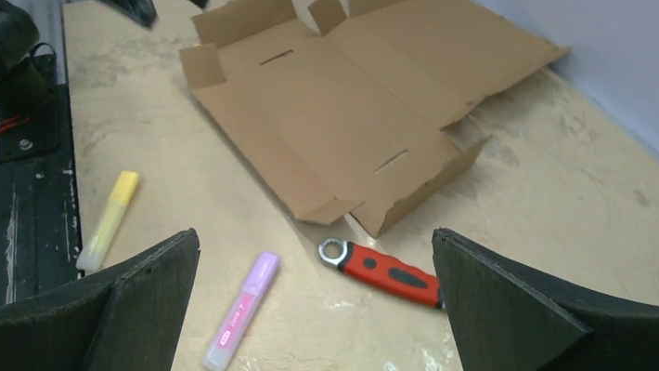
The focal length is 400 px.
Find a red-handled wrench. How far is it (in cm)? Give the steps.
Position in the image: (375, 268)
Opposite edges: (377, 287), (390, 256)
Apparent span = √((390 − 377)² + (287 − 256)²) = 34 px
True span ≈ 3.5 cm
Depth = focal length × true span ÷ apparent span = 400 × 3.5 ÷ 34 = 41.2 cm
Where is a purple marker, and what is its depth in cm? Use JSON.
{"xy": [257, 282], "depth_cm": 39.8}
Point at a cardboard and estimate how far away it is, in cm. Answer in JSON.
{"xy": [334, 101], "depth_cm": 57.7}
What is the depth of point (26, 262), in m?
0.415
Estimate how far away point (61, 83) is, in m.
0.582
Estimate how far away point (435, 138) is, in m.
0.542
